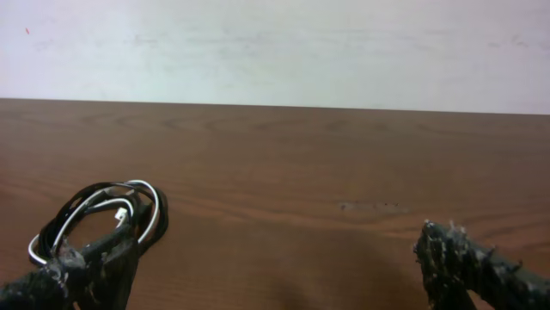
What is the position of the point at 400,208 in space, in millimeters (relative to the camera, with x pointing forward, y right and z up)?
(336, 154, -66)

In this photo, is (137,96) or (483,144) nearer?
(483,144)

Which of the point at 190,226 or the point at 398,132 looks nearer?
the point at 190,226

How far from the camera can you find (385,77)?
55.2 centimetres

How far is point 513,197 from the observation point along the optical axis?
1.124 ft

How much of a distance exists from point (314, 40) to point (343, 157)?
0.813 feet

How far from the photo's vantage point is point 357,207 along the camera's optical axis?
0.34m

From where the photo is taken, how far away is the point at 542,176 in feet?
1.23

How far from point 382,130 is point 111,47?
604 millimetres

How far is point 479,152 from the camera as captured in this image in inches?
16.88

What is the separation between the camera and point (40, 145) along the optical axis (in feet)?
1.68

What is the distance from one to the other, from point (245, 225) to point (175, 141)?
25.2 cm

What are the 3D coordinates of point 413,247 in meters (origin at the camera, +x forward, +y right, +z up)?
(0.288, 0.147, -0.097)

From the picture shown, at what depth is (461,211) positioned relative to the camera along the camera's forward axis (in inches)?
12.87

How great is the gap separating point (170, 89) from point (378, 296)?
587mm

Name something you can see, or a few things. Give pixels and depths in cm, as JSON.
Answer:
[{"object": "pale wall", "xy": [275, 43], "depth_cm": 55.2}]

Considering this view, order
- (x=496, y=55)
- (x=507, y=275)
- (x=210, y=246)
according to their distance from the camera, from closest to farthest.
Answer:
(x=507, y=275), (x=210, y=246), (x=496, y=55)

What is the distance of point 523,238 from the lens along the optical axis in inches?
11.41
